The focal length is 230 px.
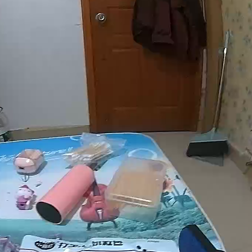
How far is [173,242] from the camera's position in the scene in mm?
206

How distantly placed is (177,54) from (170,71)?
0.703ft

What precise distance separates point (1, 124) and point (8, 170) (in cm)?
146.4

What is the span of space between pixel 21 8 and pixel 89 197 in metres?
1.605

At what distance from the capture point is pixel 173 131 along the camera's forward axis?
1.897 metres

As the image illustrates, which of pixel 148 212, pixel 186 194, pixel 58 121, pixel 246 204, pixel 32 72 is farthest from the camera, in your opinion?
pixel 58 121

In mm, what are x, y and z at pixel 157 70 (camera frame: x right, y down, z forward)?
(249, -425, 1689)

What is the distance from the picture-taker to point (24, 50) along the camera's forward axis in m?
1.481

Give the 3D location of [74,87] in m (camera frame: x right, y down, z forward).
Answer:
(-0.381, -0.296, 1.658)

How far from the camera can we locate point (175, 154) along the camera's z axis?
5.069ft

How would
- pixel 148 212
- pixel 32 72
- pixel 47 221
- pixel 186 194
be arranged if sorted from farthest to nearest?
pixel 32 72 → pixel 186 194 → pixel 148 212 → pixel 47 221

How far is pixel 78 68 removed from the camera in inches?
63.31

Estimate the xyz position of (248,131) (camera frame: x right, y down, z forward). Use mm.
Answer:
(809, 6, 1329)

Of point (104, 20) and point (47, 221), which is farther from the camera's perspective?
point (104, 20)

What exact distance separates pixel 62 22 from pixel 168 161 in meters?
1.451

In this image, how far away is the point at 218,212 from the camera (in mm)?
1012

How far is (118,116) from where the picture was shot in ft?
5.829

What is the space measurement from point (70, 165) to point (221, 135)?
1.387 m

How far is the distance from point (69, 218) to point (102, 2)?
5.154 ft

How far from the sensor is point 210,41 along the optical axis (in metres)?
1.533

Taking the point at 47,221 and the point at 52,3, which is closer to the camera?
the point at 47,221

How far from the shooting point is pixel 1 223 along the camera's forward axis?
0.214 meters

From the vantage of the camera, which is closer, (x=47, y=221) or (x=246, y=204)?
(x=47, y=221)
